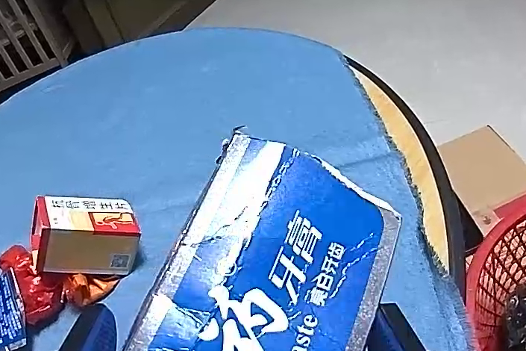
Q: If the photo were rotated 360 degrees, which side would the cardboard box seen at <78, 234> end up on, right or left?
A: left
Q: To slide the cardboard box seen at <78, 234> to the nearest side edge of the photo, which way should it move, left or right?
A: left
